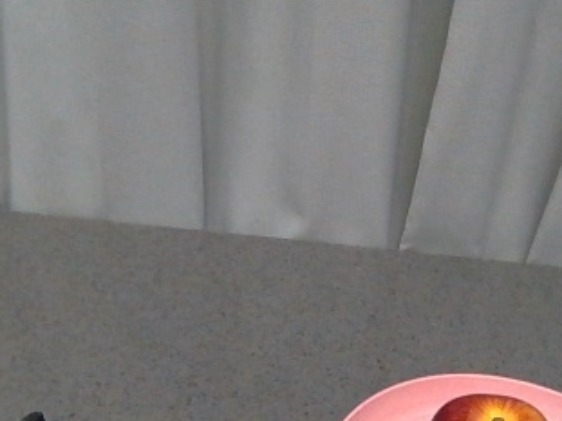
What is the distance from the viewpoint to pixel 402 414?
48.3cm

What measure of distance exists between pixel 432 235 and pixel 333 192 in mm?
111

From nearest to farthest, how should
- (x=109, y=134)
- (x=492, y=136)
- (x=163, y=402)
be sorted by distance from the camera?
(x=163, y=402) < (x=492, y=136) < (x=109, y=134)

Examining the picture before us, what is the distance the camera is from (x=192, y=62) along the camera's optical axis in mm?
691

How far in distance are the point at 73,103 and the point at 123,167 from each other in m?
0.077

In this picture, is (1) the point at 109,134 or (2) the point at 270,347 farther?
(1) the point at 109,134

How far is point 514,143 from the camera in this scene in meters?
0.695

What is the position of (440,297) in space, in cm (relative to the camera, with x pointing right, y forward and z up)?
(14.7, 66.4, -8.1)

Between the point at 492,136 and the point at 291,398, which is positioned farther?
the point at 492,136

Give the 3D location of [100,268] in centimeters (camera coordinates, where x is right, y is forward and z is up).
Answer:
(-17.2, 68.5, -5.6)

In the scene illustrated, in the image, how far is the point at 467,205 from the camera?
2.368 ft

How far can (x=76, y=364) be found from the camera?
55.1 cm

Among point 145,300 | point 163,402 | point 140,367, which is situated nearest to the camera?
point 163,402

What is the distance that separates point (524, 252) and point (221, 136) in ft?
1.084

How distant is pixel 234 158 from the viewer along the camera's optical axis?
2.428 ft

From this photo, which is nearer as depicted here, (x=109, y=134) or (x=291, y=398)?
(x=291, y=398)

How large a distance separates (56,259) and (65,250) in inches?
0.72

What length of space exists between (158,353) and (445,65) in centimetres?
35.2

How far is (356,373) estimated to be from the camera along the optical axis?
1.824ft

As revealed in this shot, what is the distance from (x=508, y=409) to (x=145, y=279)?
375 mm

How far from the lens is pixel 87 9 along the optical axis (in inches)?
26.79

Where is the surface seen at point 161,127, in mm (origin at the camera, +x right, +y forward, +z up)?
(-117, 723, 79)

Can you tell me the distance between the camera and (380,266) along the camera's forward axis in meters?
0.713
